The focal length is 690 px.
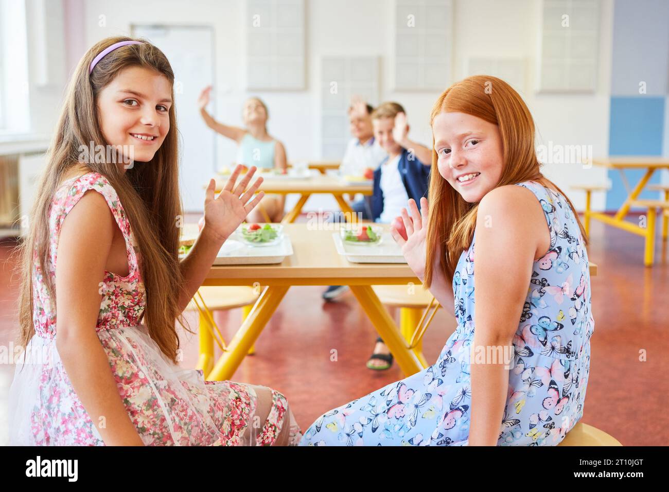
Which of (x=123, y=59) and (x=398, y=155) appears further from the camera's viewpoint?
(x=398, y=155)

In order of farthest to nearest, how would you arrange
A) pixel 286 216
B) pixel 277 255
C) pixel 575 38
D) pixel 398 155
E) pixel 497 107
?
pixel 575 38, pixel 286 216, pixel 398 155, pixel 277 255, pixel 497 107

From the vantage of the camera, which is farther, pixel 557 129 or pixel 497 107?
pixel 557 129

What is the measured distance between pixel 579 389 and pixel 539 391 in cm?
12

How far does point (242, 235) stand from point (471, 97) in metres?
1.08

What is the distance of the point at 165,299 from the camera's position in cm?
149

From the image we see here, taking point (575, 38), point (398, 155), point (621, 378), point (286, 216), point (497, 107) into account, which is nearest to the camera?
point (497, 107)

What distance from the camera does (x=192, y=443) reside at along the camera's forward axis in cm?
139

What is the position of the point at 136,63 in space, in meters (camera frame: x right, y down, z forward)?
(-0.41, -0.38, 1.44)

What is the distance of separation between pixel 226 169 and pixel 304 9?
12.5 feet

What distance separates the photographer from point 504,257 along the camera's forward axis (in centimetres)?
119

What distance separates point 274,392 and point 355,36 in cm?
742

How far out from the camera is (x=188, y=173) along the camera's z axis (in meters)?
8.73

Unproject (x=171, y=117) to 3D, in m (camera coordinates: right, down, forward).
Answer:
(-0.38, -0.30, 1.62)

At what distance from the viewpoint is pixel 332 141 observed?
8539 mm

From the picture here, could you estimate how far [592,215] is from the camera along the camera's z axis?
267 inches

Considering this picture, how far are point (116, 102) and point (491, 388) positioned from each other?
3.06 feet

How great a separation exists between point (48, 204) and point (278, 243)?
885 mm

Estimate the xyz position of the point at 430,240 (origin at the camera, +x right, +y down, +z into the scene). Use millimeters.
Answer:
(212, -12, 1523)

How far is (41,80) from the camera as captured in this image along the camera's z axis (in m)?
7.59

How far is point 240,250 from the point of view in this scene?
1.99 metres

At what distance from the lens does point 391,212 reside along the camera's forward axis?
12.6ft

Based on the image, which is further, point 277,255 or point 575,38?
point 575,38
